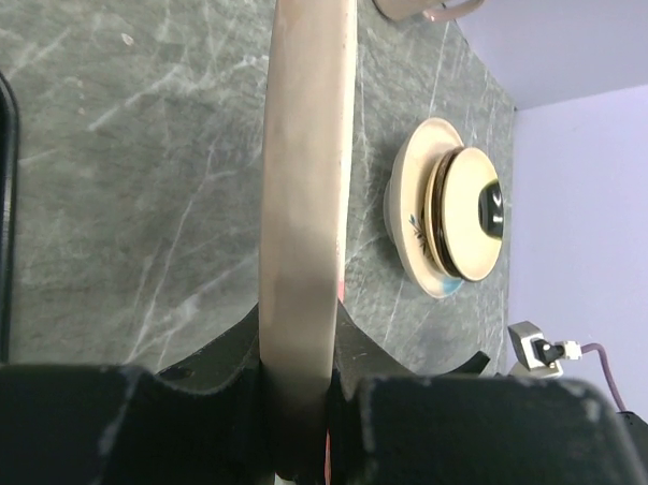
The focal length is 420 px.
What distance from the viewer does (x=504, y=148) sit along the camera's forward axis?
0.828 metres

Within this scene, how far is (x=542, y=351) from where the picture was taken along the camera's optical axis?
415mm

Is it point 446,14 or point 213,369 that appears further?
point 446,14

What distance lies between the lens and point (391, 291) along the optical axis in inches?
19.70

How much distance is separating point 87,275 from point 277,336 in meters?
0.209

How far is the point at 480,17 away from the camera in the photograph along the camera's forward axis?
0.650 m

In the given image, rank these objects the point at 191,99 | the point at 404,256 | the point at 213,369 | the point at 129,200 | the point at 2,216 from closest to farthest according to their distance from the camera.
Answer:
the point at 213,369, the point at 2,216, the point at 129,200, the point at 191,99, the point at 404,256

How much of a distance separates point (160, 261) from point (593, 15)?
70.5cm

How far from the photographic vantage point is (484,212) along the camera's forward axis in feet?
1.704

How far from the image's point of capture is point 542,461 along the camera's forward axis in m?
0.030

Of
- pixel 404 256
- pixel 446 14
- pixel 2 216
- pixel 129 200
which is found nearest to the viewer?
pixel 2 216

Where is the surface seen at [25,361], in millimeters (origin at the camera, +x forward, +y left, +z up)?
(222, 161, -64)

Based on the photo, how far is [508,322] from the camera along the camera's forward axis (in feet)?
2.826

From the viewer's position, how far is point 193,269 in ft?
0.987

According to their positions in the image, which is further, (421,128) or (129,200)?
(421,128)

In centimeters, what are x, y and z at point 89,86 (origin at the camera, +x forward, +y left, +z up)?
(24.9, 14.0, 9.3)

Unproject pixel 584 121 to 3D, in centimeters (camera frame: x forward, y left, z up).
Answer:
(82.6, -51.3, 23.8)

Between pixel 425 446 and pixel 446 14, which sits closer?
pixel 425 446

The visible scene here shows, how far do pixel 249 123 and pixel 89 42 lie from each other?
12.5 centimetres

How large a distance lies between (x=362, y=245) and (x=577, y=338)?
575 millimetres

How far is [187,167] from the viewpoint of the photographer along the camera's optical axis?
0.298 m

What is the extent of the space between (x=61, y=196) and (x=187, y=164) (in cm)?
8.6

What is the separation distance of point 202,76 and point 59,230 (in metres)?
0.149
